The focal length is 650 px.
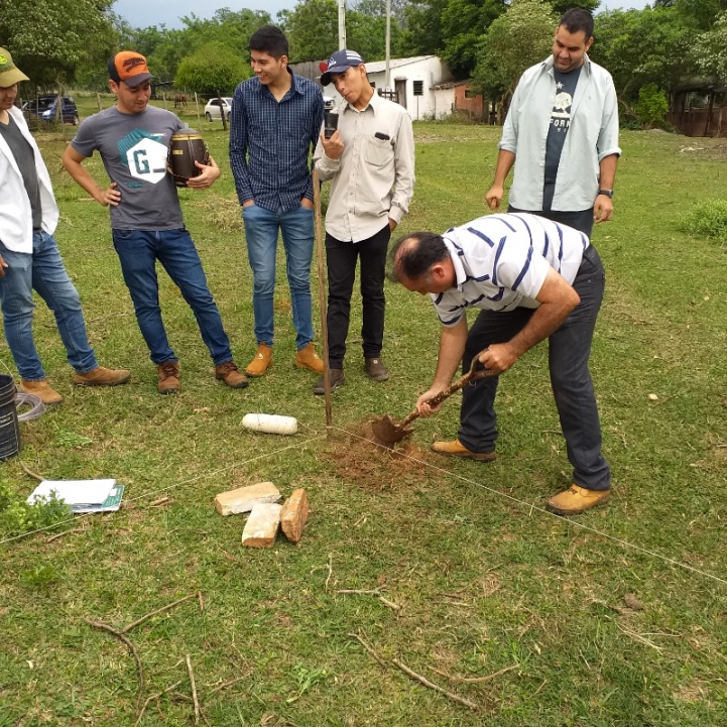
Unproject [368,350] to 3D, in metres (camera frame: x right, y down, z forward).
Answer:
(0.04, -0.10, 4.88)

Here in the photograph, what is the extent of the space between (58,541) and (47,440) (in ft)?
3.61

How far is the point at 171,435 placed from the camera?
13.5ft

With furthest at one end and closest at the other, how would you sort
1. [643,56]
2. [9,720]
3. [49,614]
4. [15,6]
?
1. [643,56]
2. [15,6]
3. [49,614]
4. [9,720]

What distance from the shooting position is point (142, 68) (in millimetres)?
3994

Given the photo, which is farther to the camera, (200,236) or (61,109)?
(61,109)

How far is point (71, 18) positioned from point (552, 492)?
25.4 m

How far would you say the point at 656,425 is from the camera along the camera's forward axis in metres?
4.19

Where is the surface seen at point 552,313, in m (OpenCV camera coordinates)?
(0.81, -0.22, 2.78)

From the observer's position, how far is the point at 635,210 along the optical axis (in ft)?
35.6

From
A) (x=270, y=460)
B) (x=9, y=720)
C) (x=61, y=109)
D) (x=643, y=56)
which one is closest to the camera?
(x=9, y=720)

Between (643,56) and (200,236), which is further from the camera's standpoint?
(643,56)

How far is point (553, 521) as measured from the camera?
10.8 feet

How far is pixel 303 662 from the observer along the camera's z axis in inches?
98.6

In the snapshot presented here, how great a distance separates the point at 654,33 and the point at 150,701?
35.1 metres

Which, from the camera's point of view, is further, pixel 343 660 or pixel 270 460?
pixel 270 460

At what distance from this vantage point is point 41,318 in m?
6.18

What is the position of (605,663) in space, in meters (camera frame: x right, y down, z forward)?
(0.93, 1.16, 2.50)

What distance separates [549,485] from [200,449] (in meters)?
2.06

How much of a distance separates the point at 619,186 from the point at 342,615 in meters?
12.8

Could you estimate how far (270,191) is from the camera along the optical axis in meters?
4.46

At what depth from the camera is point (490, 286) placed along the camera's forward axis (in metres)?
2.82

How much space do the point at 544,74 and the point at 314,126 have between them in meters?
1.54
